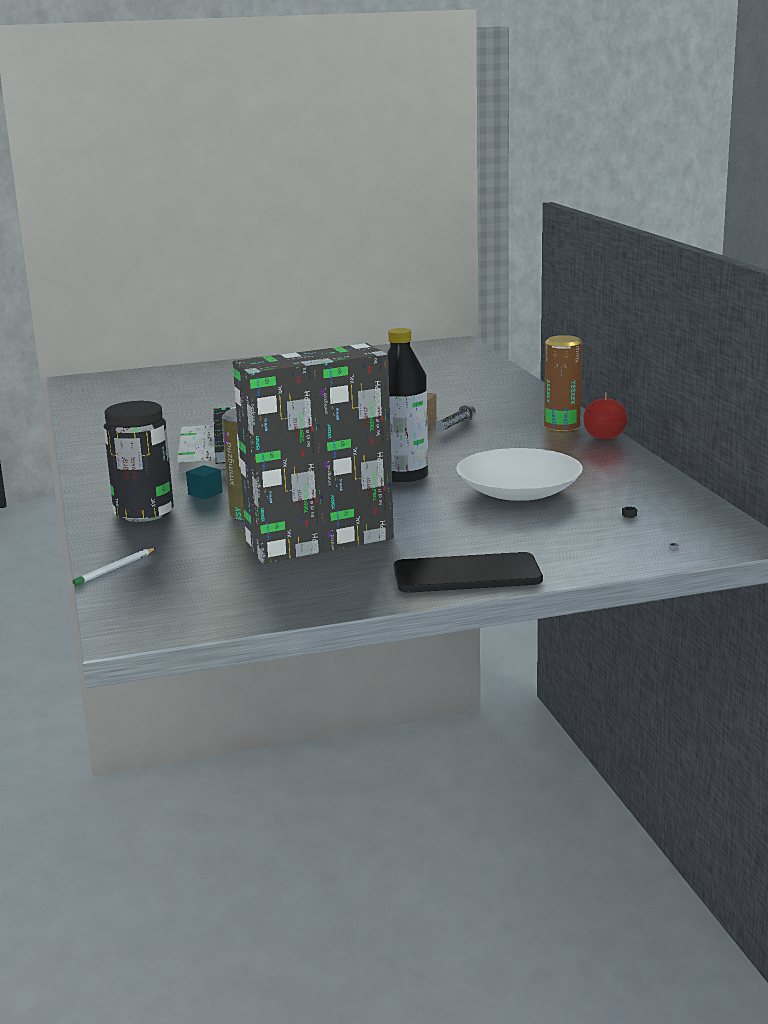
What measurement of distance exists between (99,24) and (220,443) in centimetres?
81.1

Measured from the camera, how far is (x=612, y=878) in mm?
2216

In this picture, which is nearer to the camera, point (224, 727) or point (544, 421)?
point (544, 421)

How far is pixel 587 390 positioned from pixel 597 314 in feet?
0.494

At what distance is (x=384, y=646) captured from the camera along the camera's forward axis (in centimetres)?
264.8

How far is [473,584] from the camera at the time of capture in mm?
1380

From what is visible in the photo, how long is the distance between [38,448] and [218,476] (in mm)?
2538

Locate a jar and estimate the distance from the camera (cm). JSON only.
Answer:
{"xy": [138, 461], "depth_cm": 156.7}

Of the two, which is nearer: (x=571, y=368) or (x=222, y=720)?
(x=571, y=368)

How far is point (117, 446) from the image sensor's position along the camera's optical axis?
5.130 feet

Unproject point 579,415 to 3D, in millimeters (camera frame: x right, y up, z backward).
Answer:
(285, 141, -1884)

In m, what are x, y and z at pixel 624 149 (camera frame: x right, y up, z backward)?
(0.960, 1.448, -5.157)

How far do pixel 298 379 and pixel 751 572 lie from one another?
54.3 cm

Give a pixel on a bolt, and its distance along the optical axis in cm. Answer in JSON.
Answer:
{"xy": [457, 417], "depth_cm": 191.5}

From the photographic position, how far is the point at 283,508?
1.452m

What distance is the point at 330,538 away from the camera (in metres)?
1.488

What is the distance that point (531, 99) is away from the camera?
4.815 meters

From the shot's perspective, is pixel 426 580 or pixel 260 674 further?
pixel 260 674

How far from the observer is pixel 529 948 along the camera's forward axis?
2.057 metres
